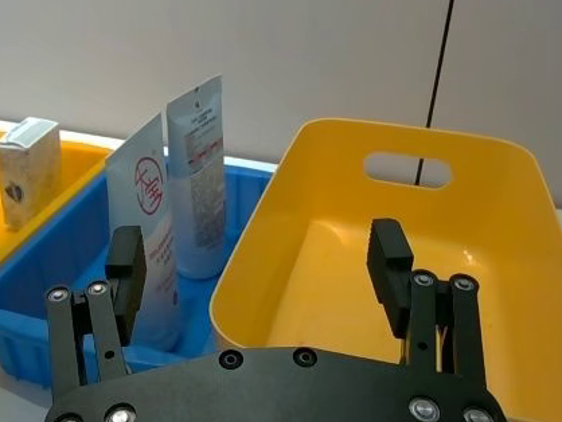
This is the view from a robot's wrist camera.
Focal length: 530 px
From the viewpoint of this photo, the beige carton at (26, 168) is 454 mm away.
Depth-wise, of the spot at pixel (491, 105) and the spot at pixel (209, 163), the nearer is the spot at pixel (209, 163).
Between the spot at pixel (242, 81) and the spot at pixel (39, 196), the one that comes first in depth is the spot at pixel (39, 196).
